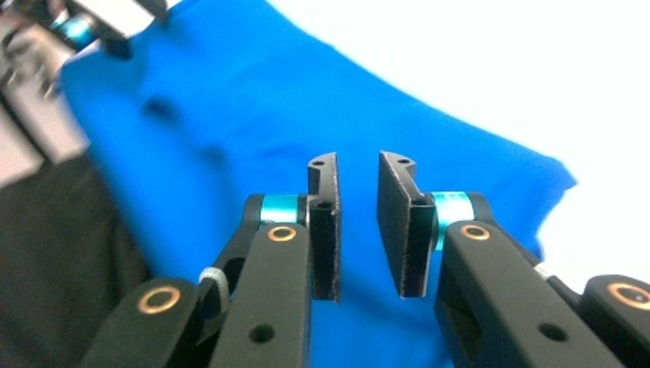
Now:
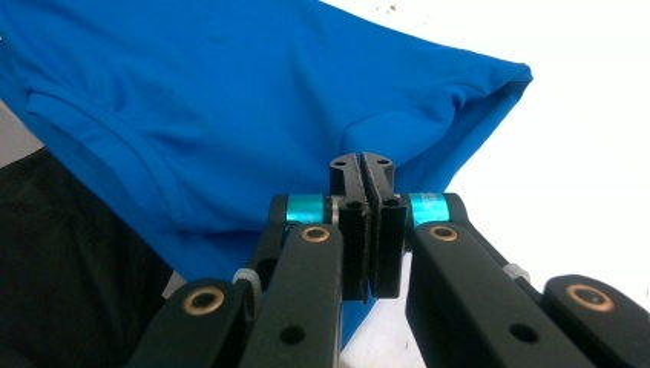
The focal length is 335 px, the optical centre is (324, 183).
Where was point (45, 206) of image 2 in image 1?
[95, 200]
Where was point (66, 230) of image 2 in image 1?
[108, 228]
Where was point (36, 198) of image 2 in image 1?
[89, 190]
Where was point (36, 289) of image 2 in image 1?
[66, 284]
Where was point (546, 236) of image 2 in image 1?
out of view
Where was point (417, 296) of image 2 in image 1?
on the gripper
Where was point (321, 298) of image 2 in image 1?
on the gripper
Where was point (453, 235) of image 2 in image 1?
on the gripper
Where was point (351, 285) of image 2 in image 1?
on the gripper
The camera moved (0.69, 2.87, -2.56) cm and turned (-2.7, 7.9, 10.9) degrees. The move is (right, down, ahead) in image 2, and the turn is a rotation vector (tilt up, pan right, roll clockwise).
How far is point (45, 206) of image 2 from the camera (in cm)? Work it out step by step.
Match in image 1: (95, 200)
Lens distortion: small
Corrected for the turn = (95, 200) rotated by (2.7, -7.9, -10.9) degrees = (28, 238)
Parallax in y = 238 − 206 = 32 px
Pixels from centre = 238 − 183 = 55 px
Depth = (focal length × move down − pixels from centre × move ahead) / parallax = (335 × 2.87 − 55 × (-2.56)) / 32 = (961.45 − (-140.8)) / 32 = 1102.25 / 32 = 34.4 cm
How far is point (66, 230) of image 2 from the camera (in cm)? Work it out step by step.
Match in image 1: (108, 228)
Lens distortion: small
Corrected for the turn = (108, 228) rotated by (2.7, -7.9, -10.9) degrees = (51, 264)
Parallax in y = 264 − 230 = 34 px
Pixels from centre = 264 − 183 = 81 px
Depth = (focal length × move down − pixels from centre × move ahead) / parallax = (335 × 2.87 − 81 × (-2.56)) / 34 = (961.45 − (-207.36)) / 34 = 1168.81 / 34 = 34.4 cm
